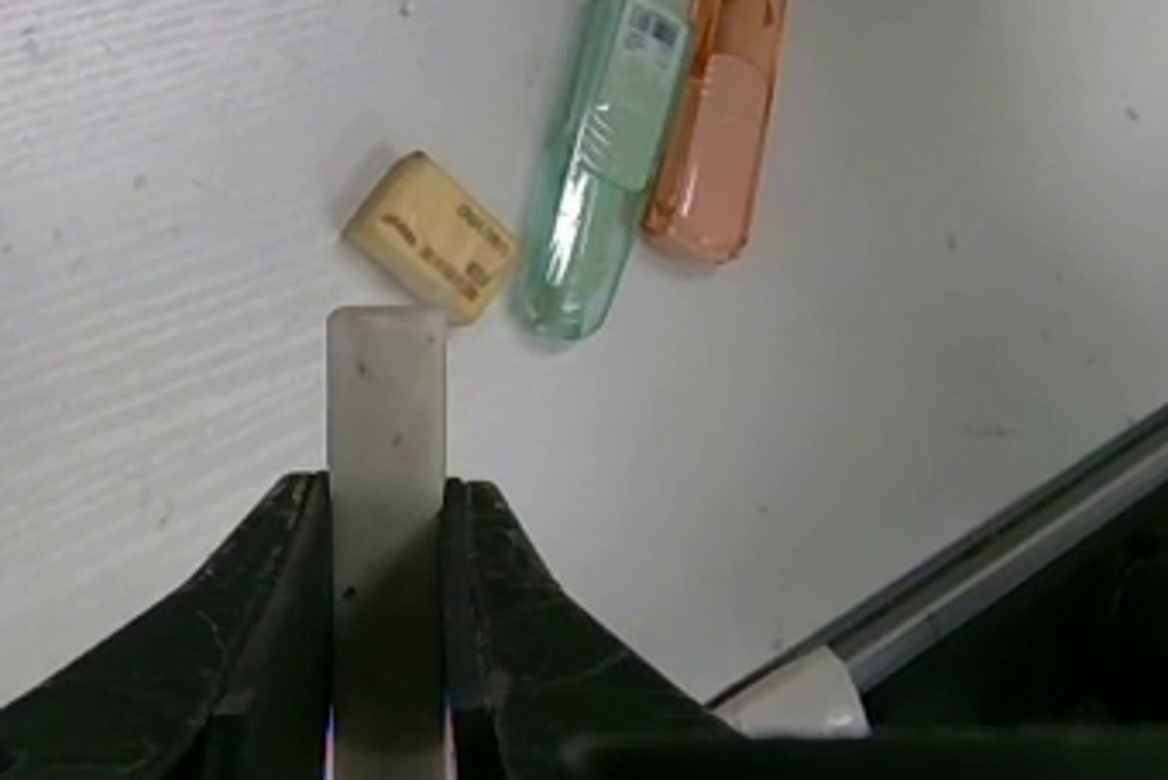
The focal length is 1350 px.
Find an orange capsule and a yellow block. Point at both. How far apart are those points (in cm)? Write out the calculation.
Orange capsule: at (719, 132), depth ≈ 31.8 cm
Yellow block: at (420, 221), depth ≈ 28.2 cm
Difference across the image ≈ 7.5 cm
Depth difference = 31.8 - 28.2 = 3.6 cm
Total distance = √(difference across the image² + depth difference²) = √(7.5² + 3.6²) = 8.3 cm
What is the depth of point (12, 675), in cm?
25.1
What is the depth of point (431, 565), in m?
0.137
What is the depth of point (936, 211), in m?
0.365
